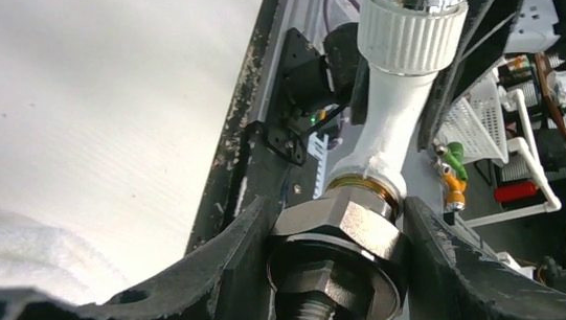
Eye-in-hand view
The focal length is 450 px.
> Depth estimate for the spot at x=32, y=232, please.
about 0.288 metres
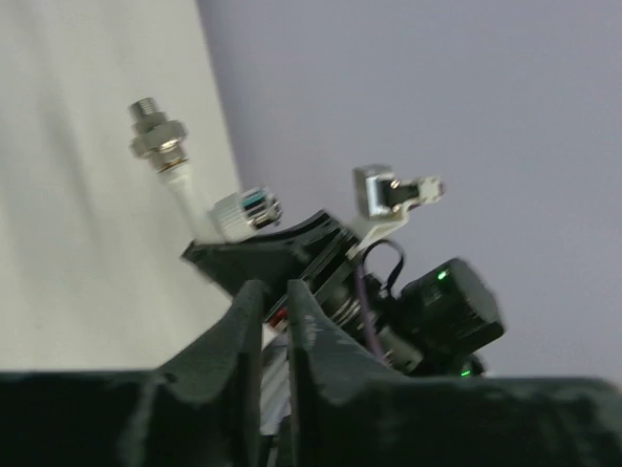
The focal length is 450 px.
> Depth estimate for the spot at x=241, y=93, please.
about 0.839 metres
